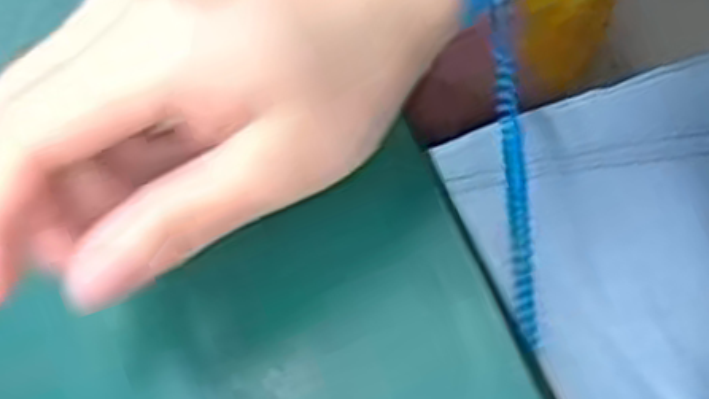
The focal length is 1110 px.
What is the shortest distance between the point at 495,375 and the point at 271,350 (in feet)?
0.229

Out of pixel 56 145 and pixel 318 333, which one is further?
pixel 318 333

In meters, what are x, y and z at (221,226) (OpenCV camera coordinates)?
(-0.033, 0.007, 0.285)

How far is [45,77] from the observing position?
27.6cm

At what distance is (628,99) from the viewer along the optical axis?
1.801ft

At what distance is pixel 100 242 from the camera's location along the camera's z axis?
27.3 centimetres

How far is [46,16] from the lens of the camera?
0.389m

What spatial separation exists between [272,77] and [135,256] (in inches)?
2.17

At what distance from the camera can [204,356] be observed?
13.67 inches

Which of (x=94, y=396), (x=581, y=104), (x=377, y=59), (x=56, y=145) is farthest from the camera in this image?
(x=581, y=104)

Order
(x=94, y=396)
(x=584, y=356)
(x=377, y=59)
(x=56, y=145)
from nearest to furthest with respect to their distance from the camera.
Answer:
(x=56, y=145), (x=377, y=59), (x=94, y=396), (x=584, y=356)

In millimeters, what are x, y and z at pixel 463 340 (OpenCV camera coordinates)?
(35, 45, 346)

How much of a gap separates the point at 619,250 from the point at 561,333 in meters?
0.046

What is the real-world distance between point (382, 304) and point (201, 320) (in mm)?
57

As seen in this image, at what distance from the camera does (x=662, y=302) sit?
496 mm

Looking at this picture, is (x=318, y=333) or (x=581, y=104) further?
(x=581, y=104)

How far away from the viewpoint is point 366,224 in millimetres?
357

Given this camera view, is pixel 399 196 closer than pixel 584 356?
Yes

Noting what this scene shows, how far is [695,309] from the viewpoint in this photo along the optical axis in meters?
0.492

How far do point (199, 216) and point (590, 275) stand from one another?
10.58 inches

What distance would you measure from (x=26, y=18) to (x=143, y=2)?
128 mm

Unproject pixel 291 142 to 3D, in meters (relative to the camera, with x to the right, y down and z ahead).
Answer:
(-0.015, -0.014, 0.284)

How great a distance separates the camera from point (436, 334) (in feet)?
1.137
